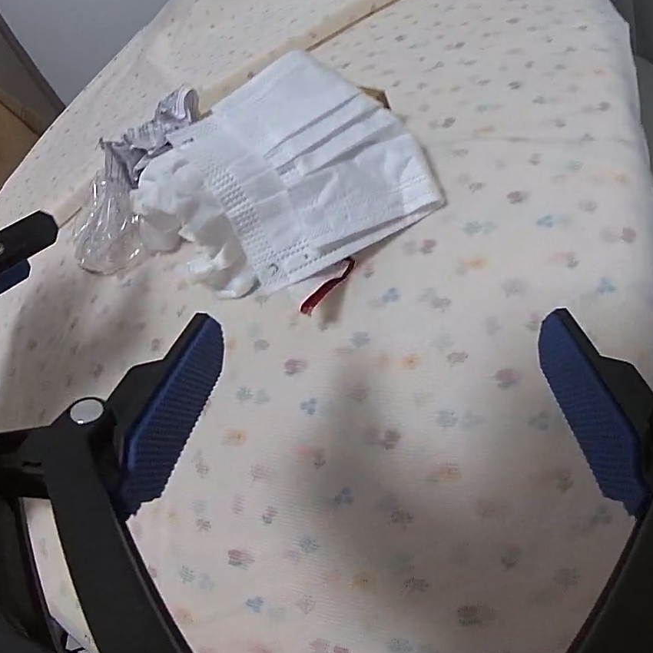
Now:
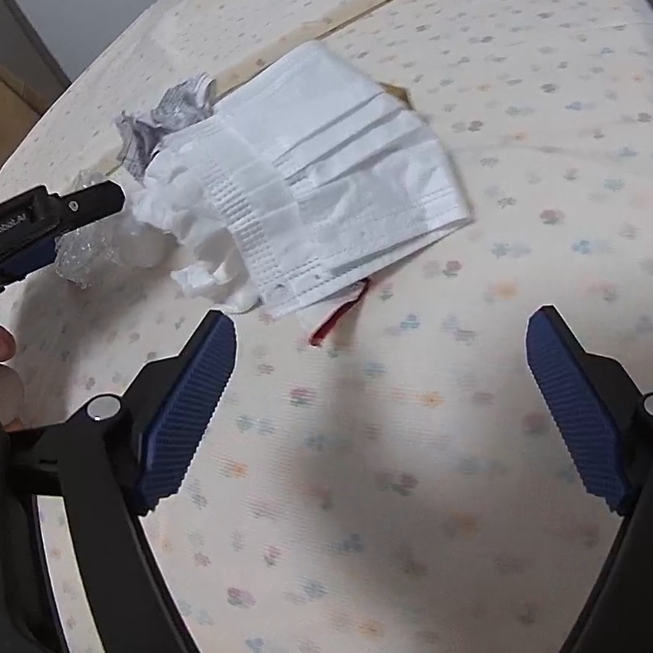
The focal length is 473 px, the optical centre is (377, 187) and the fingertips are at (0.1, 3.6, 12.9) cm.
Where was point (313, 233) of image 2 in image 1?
[301, 216]
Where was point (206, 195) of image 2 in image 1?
[206, 184]
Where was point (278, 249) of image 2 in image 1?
[270, 232]
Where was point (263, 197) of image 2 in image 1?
[256, 186]
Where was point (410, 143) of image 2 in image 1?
[387, 136]
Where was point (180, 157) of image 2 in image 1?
[181, 153]
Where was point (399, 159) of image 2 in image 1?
[377, 151]
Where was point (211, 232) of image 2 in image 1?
[211, 217]
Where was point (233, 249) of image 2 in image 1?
[231, 233]
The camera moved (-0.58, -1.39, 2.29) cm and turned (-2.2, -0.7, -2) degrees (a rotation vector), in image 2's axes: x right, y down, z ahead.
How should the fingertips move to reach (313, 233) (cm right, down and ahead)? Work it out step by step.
In image 1: (301, 216)
Lens distortion: small
With the camera's turn undone = (301, 216) rotated by (2.2, 0.7, 2) degrees = (306, 195)
Shift in y = 195 - 233 = -38 px
Pixels from centre = 195 - 187 = 8 px
Depth = (focal length · move down - pixels from centre · move ahead) / shift = (473 · (-1.39) - 8 · 2.29) / (-38) = (-657.47 - 18.32) / (-38) = -675.79 / (-38) = 17.8 cm
Right of the camera = (x - centre x) · depth / focal length = (313 - 377) · 17.8 / 473 = -2.4 cm
Down from the camera = (y - centre y) · depth / focal length = (233 - 187) · 17.8 / 473 = 1.7 cm
Offset = (right, down, depth) - fingertips = (-2.4, 1.7, 17.8) - (0.1, 3.6, 12.9) = (-2.5, -1.9, 4.9) cm
If I closed now, would that point be between the fingertips? no
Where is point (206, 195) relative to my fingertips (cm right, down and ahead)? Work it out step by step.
In image 1: (206, 184)
Lens distortion: small
With the camera's turn undone = (206, 184) rotated by (2.2, 0.7, 2) degrees = (213, 160)
Shift in y = 160 - 195 = -35 px
Pixels from centre = 160 - 187 = -27 px
Depth = (focal length · move down - pixels from centre · move ahead) / shift = (473 · (-1.39) - (-27) · 2.29) / (-35) = (-657.47 - (-61.83)) / (-35) = -595.64 / (-35) = 17.0 cm
Right of the camera ≈ -6.5 cm
Down from the camera ≈ 0.3 cm
Offset = (right, down, depth) - fingertips = (-6.5, 0.3, 17.0) - (0.1, 3.6, 12.9) = (-6.6, -3.3, 4.1) cm
If I closed now, would that point be between the fingertips? no
